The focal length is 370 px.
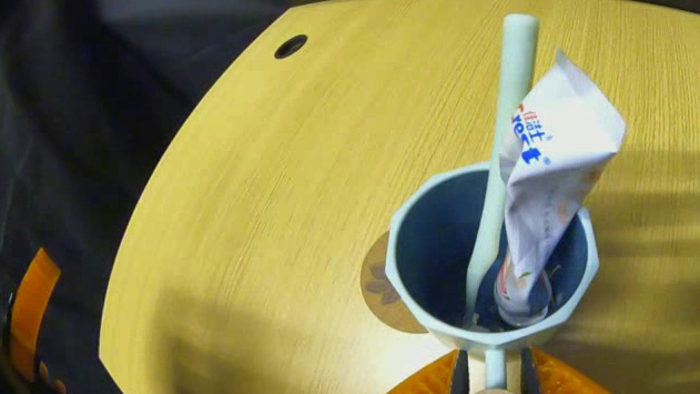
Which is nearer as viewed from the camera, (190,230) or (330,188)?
(330,188)

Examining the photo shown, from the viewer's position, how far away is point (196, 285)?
1.227 ft

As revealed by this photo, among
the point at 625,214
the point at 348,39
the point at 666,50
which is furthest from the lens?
the point at 348,39

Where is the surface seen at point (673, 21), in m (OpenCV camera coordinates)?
(0.357, -0.260, 0.245)

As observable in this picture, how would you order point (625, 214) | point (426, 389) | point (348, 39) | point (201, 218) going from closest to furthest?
1. point (426, 389)
2. point (625, 214)
3. point (201, 218)
4. point (348, 39)

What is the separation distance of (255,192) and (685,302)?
0.409m

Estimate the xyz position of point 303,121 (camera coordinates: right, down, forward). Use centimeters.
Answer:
(-5.9, -9.7, 40.9)

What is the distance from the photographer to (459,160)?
285mm

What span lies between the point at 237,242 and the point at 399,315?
0.201 meters

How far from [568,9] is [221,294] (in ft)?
1.787

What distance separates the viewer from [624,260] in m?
0.182

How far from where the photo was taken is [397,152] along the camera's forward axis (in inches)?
12.60

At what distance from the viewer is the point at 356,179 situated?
0.326 m

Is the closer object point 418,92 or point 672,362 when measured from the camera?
point 672,362

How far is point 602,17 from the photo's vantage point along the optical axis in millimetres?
295

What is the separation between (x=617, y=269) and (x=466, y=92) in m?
0.231

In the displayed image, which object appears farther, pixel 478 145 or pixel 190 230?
pixel 190 230

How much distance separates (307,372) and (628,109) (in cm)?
37.7

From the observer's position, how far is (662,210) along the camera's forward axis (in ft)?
0.591

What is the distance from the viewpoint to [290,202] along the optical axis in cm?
35.3

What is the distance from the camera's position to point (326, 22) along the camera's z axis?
544 mm

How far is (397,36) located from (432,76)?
0.395 ft

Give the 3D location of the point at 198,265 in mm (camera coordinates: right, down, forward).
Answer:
(-187, 85, 387)
